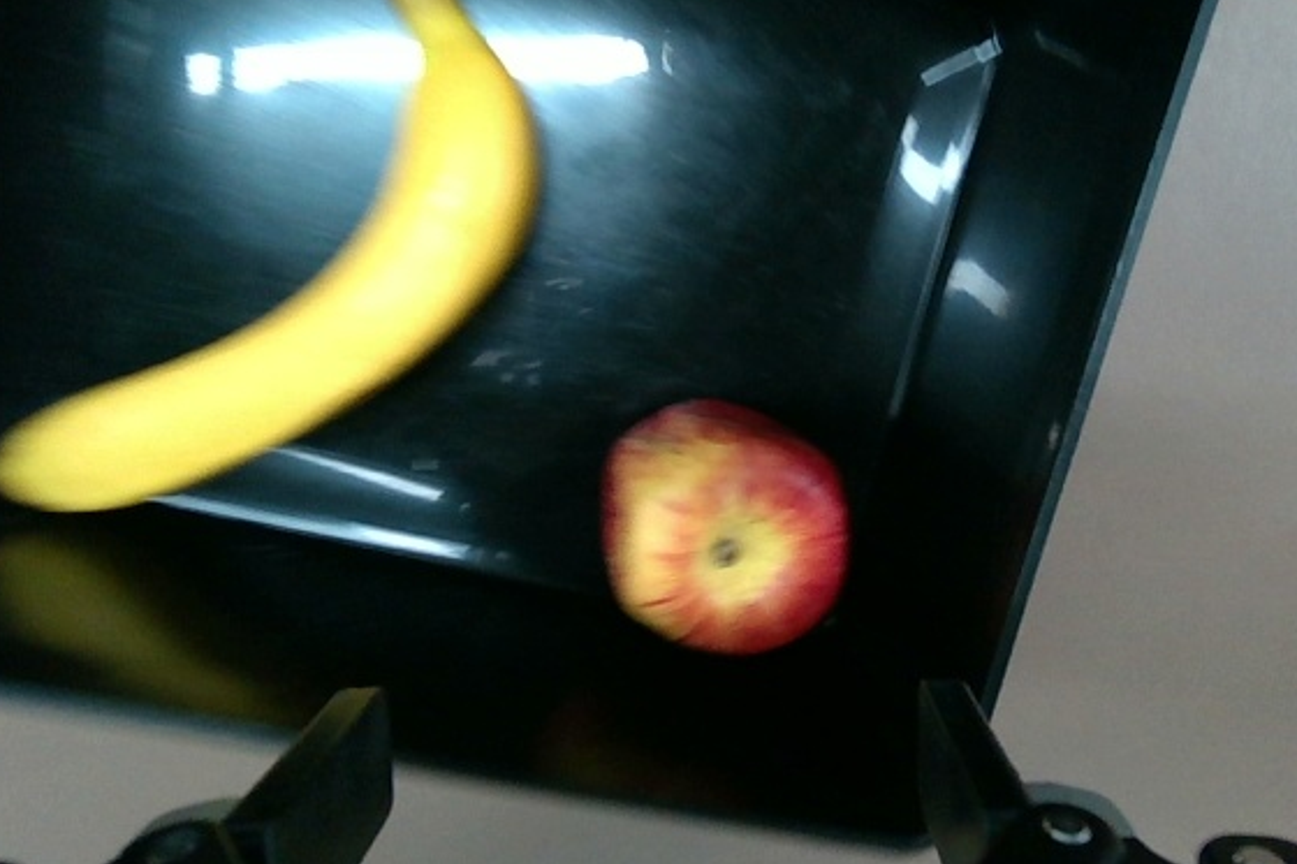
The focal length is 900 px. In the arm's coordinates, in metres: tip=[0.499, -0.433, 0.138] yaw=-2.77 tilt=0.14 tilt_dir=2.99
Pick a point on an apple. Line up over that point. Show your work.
Apple: pixel (726, 510)
Where the gripper would land: (641, 548)
Offset right in the image: about 0.023 m
Offset up in the image: about 0.010 m
Image right, in the arm's axes = (cos(yaw), sin(yaw)) = (cos(-2.77), sin(-2.77)) = (-0.932, -0.363)
Image up, in the arm's axes = (-sin(yaw), cos(yaw)) = (0.363, -0.932)
Move = offset right * image right + offset up * image up = 0.023 * (-0.932, -0.363) + 0.010 * (0.363, -0.932) = (-0.018, -0.018) m
New position = tip + move = (0.499, -0.433) + (-0.018, -0.018) = (0.481, -0.451) m
Distance to move = sqrt((-0.018)^2 + (-0.018)^2) = 0.025 m
Lined up before moving (within 0.02 m)? 0.025 >= 0.02, so no
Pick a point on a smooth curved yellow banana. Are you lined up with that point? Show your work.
Smooth curved yellow banana: pixel (443, 232)
Where the gripper would land: (641, 548)
Offset right in the image: about -0.051 m
Offset up in the image: about 0.086 m
Image right, in the arm's axes = (cos(yaw), sin(yaw)) = (cos(-2.77), sin(-2.77)) = (-0.932, -0.363)
Image up, in the arm's axes = (-sin(yaw), cos(yaw)) = (0.363, -0.932)
Move = offset right * image right + offset up * image up = -0.051 * (-0.932, -0.363) + 0.086 * (0.363, -0.932) = (0.079, -0.062) m
New position = tip + move = (0.499, -0.433) + (0.079, -0.062) = (0.578, -0.495) m
Distance to move = sqrt(0.079^2 + (-0.062)^2) = 0.100 m
Lined up (within 0.02 m)? 0.100 >= 0.02, so no
